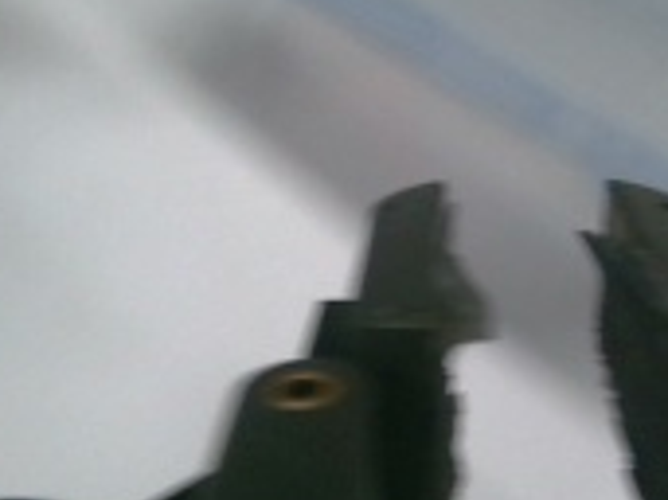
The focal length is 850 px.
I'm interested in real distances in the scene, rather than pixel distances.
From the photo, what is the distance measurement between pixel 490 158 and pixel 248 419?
16.2cm

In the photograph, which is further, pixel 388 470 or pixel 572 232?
pixel 572 232

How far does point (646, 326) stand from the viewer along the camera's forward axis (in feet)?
0.268

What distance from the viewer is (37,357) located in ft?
0.743

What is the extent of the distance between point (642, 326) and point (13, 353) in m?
0.184

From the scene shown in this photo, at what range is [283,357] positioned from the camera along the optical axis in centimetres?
20.7

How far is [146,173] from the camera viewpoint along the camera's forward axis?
9.84 inches

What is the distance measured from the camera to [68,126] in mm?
268

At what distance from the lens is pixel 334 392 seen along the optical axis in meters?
0.073

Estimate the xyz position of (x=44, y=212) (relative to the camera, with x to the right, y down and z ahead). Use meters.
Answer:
(-0.080, -0.011, 0.252)

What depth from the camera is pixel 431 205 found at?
109 millimetres

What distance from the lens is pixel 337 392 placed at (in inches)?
2.88

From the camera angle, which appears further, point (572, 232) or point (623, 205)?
point (572, 232)

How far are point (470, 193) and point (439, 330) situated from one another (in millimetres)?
141

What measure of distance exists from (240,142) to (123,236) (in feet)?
0.134

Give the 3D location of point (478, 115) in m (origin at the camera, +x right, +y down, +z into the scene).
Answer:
(0.040, -0.037, 0.228)

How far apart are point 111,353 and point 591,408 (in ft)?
0.386

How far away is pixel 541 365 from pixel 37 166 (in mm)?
161

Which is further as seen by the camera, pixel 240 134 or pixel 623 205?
pixel 240 134

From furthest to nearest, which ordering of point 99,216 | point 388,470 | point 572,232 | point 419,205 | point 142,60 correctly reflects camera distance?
point 142,60
point 99,216
point 572,232
point 419,205
point 388,470

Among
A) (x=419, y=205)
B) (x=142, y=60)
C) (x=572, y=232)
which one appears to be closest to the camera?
(x=419, y=205)

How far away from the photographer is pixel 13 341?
23.1 centimetres

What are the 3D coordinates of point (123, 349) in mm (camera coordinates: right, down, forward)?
(-51, 24, 221)
